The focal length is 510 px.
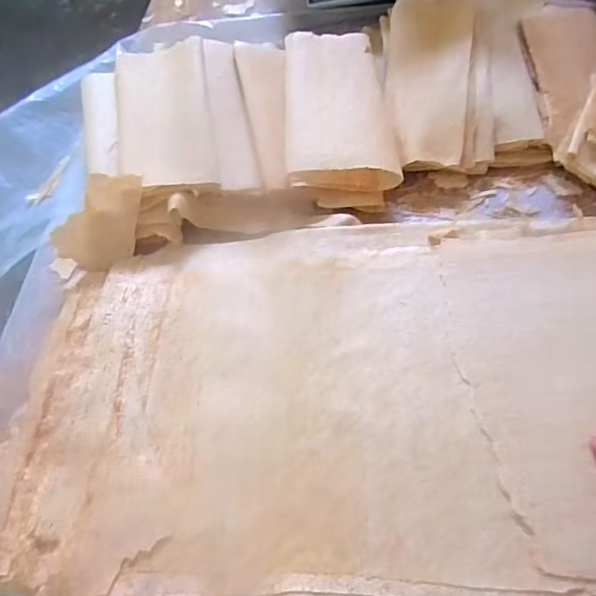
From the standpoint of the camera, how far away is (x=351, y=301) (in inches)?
17.17

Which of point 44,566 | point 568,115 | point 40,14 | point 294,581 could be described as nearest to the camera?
point 294,581

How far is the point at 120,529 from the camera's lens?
0.366 m

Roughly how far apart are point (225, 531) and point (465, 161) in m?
0.425

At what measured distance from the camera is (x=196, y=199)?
52.8 cm

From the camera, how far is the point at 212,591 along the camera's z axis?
0.332 meters

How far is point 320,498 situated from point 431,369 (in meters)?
0.128

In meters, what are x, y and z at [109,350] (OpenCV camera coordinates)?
(-0.168, 0.047, 0.457)

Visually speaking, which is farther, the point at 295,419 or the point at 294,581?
the point at 295,419

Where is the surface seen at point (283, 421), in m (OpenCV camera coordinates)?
(-0.011, 0.094, 0.389)

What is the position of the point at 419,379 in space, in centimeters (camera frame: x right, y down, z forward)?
(9.3, 6.2, 39.1)

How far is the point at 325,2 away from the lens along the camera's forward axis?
0.726 metres

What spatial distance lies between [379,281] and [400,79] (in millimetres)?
295

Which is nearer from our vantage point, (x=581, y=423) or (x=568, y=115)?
(x=581, y=423)

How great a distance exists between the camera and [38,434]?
0.432 meters

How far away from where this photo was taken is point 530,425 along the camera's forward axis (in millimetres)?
364

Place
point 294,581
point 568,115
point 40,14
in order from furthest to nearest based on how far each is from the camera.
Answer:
point 40,14 → point 568,115 → point 294,581

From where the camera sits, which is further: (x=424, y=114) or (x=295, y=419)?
(x=424, y=114)

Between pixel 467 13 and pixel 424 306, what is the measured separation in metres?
0.418

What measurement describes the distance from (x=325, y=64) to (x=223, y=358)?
399 millimetres

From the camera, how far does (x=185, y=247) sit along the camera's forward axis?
53.2cm

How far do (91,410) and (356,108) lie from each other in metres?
0.410

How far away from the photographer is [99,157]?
1.842 ft
